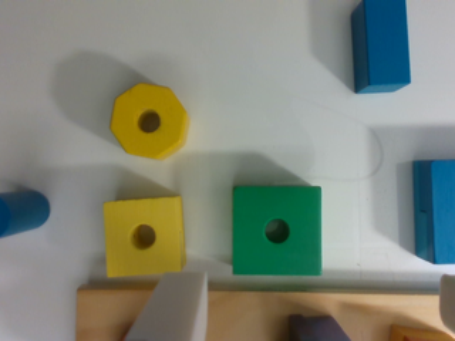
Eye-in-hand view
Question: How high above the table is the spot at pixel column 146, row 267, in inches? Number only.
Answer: 1.2

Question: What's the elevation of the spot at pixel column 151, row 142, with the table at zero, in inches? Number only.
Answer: 1.2

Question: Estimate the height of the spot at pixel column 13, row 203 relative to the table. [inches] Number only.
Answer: 1.8

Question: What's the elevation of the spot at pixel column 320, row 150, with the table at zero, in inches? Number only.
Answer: 0.0

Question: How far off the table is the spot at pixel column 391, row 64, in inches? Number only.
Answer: 1.1

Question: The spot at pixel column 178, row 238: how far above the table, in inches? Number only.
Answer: 1.2

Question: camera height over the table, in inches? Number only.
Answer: 12.7

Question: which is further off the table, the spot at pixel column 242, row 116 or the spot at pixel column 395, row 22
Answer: spot at pixel column 395, row 22

